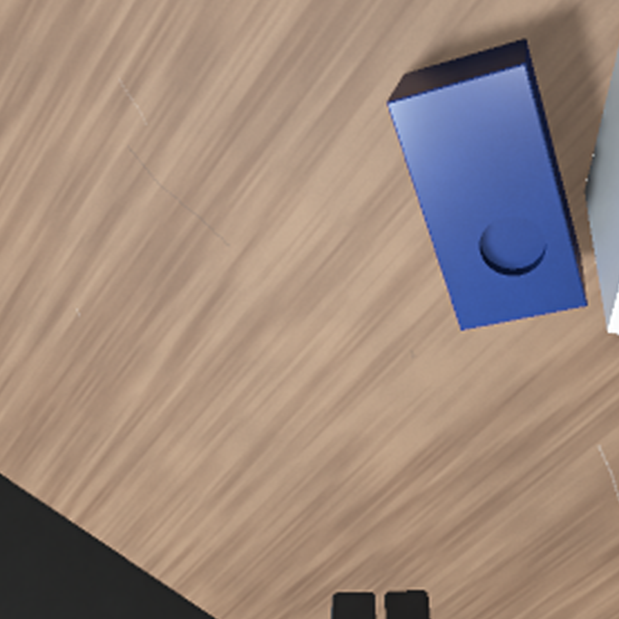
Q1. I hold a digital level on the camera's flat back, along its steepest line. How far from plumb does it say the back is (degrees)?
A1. 57 deg

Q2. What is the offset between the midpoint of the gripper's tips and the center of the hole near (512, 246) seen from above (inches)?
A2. 0.8 inches

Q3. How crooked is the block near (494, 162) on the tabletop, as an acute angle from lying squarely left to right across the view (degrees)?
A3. 69 deg

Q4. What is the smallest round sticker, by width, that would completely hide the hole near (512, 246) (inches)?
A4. 0.7 inches

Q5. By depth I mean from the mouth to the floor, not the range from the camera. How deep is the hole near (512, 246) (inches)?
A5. 0.2 inches

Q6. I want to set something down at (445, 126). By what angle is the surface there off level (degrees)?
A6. 0 deg

